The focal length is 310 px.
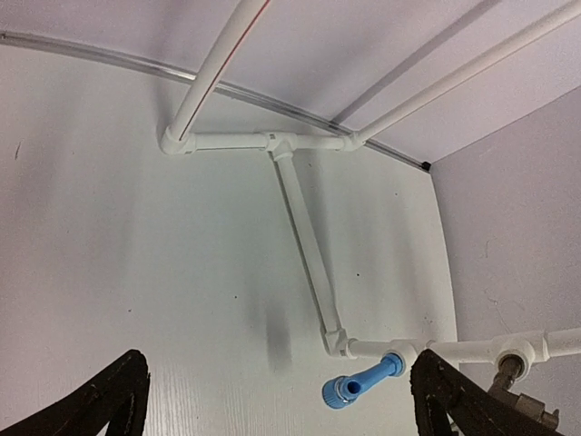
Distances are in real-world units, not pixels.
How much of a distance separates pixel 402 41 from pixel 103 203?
539 mm

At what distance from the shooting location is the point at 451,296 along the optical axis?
2.360 feet

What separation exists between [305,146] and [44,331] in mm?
510

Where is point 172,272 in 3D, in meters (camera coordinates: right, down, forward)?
(-0.143, 0.078, 0.380)

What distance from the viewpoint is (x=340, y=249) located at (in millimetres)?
549

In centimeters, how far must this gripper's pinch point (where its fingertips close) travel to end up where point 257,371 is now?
34.5

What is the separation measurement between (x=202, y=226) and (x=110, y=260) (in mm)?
138

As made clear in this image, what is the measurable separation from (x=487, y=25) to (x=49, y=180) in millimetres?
726

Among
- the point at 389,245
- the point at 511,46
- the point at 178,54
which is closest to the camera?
the point at 511,46

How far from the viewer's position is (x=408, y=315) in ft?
1.954

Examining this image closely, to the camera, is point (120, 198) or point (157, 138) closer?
point (120, 198)

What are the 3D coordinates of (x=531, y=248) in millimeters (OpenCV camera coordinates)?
(607, 87, 581)

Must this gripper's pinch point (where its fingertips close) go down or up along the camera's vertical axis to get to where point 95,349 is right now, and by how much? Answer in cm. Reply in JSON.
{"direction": "down", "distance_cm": 10.9}

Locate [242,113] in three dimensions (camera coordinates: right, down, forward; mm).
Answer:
(-72, -177, 533)

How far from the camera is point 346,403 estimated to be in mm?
297

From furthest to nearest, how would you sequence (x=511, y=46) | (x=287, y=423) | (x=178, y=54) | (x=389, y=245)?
1. (x=389, y=245)
2. (x=178, y=54)
3. (x=287, y=423)
4. (x=511, y=46)

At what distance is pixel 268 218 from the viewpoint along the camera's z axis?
19.15 inches

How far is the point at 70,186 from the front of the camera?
336 mm

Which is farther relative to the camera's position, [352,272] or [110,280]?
[352,272]

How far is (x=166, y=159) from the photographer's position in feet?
1.396

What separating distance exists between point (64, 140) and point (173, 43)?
0.250 meters

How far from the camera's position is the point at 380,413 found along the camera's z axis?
476 millimetres

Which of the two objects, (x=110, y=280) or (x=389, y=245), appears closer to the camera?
(x=110, y=280)

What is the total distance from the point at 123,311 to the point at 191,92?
0.880 feet

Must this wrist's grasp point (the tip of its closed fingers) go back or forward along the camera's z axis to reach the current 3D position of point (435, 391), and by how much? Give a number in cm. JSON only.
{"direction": "back", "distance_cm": 1.8}

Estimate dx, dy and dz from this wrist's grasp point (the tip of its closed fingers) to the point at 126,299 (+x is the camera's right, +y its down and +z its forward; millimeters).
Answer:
(-192, 54, 243)

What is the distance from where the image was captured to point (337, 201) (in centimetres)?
58.4
